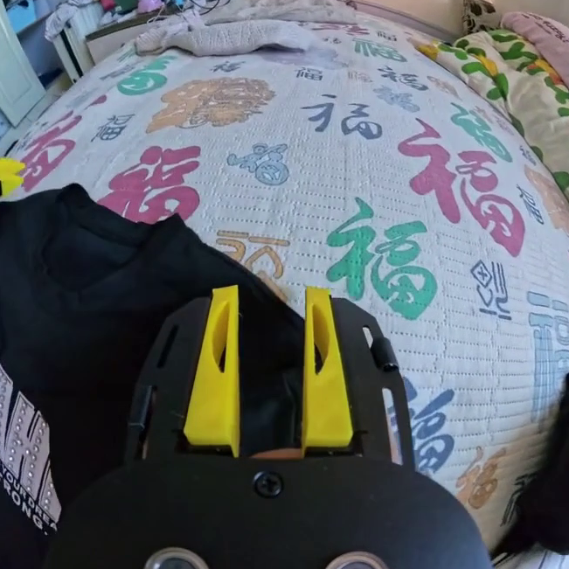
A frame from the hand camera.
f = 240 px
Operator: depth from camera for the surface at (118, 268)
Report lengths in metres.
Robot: 0.209 m
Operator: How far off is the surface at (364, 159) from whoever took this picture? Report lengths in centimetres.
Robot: 28.3 cm
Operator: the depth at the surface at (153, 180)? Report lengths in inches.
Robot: 10.2 in
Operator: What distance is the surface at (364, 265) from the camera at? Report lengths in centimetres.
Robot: 22.4 cm
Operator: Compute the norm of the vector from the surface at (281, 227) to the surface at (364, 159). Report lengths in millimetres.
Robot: 153 mm
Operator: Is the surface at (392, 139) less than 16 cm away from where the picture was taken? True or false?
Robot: false
